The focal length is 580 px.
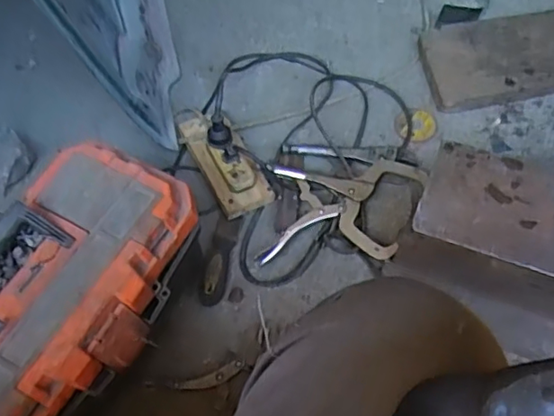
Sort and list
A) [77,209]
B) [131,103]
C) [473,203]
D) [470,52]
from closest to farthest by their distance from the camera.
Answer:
[473,203] → [77,209] → [131,103] → [470,52]

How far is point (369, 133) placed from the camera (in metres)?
0.972

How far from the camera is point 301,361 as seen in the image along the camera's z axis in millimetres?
319

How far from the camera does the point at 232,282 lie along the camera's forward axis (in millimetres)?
856

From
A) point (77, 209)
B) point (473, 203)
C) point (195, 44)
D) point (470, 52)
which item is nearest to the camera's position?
point (473, 203)

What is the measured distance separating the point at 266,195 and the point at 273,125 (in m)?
0.150

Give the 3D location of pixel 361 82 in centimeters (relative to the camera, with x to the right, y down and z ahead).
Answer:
(14.9, -22.2, 102.9)

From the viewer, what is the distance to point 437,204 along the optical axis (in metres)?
0.612

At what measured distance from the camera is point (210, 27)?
111.1 cm

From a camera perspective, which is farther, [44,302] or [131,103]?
[131,103]

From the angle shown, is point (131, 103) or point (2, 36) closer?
point (131, 103)

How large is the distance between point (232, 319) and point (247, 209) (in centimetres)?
16.9

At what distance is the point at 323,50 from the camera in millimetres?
1075

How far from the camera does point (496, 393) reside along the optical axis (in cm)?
19.5

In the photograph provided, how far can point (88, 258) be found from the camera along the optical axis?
2.177 ft

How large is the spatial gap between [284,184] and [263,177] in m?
0.035

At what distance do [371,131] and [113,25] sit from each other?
445 millimetres

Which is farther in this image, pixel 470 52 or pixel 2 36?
pixel 2 36

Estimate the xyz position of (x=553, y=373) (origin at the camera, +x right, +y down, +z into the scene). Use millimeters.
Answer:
(94, 56, 196)

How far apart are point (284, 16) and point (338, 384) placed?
95.3 centimetres

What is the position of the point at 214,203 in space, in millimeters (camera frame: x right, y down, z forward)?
(-97, -8, 910)

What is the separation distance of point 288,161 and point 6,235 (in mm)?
437

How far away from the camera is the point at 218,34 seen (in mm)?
1102
